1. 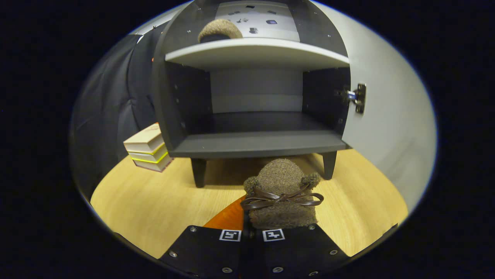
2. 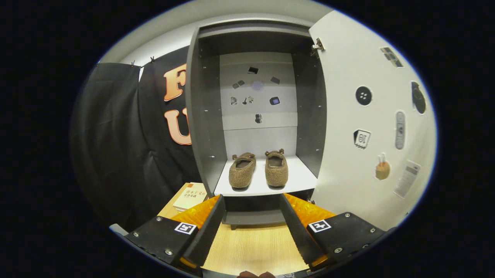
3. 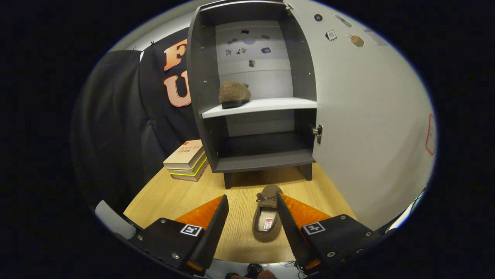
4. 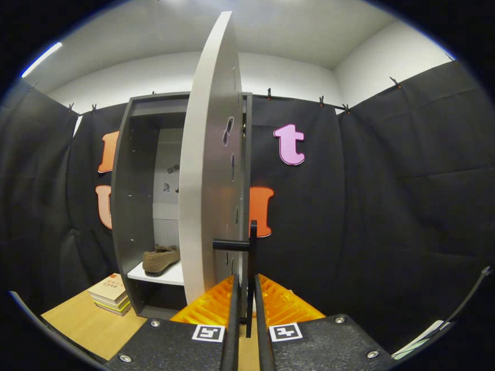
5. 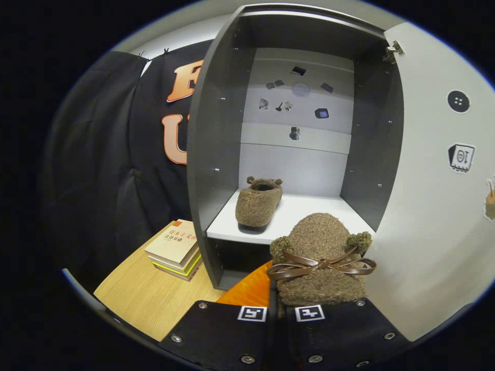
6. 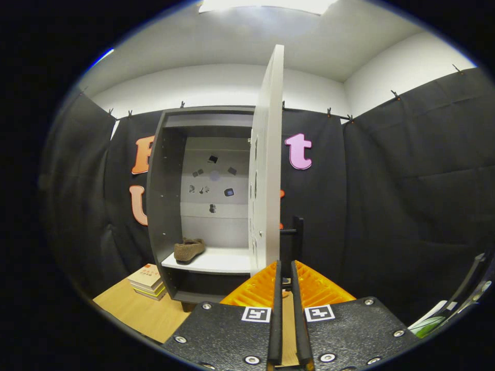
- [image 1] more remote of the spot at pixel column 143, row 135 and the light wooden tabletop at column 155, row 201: The spot at pixel column 143, row 135
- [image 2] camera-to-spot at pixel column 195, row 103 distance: 28.4 centimetres
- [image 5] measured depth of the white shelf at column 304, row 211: 38.6 centimetres
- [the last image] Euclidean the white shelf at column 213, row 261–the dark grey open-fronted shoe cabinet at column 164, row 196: 33.8 centimetres
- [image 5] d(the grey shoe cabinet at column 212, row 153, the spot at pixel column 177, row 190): 65.6 centimetres
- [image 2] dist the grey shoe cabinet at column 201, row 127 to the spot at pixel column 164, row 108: 71.4 centimetres
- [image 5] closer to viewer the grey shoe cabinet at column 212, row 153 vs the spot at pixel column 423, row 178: The spot at pixel column 423, row 178
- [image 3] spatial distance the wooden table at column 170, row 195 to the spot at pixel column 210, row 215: 47.2 centimetres
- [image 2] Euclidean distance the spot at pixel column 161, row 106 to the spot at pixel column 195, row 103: 75.1 centimetres
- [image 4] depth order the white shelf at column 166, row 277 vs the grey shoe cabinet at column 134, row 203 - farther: The grey shoe cabinet
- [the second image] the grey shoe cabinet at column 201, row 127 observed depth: 32.2 centimetres
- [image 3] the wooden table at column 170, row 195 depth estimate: 41.4 centimetres
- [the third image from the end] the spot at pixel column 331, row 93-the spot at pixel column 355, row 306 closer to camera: The spot at pixel column 355, row 306
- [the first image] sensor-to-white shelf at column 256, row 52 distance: 17.2 centimetres
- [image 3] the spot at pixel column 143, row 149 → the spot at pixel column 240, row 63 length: 97.4 centimetres
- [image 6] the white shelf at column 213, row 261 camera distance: 56.3 centimetres
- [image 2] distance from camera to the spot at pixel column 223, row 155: 52.4 centimetres
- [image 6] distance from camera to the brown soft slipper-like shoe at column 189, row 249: 53.6 centimetres
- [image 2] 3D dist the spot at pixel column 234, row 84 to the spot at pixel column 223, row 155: 37.0 centimetres
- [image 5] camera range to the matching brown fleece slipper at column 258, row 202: 27.9 centimetres
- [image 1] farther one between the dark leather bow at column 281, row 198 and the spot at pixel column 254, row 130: The spot at pixel column 254, row 130
